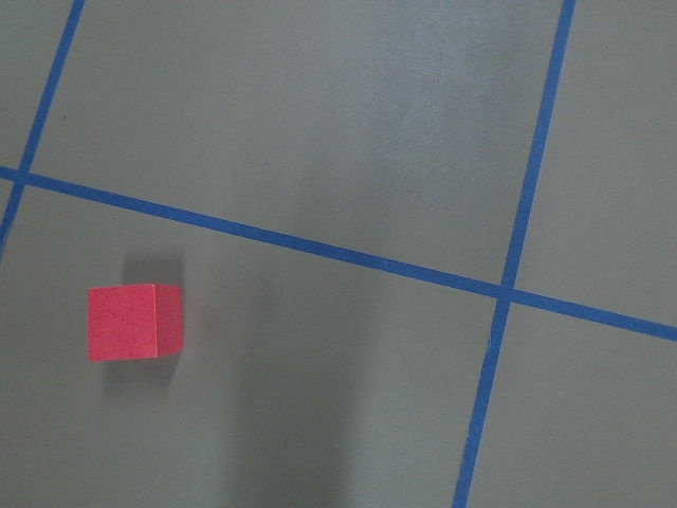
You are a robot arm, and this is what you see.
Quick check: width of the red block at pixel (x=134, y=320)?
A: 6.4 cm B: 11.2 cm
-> A
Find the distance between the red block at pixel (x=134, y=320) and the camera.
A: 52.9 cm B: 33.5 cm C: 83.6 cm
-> B
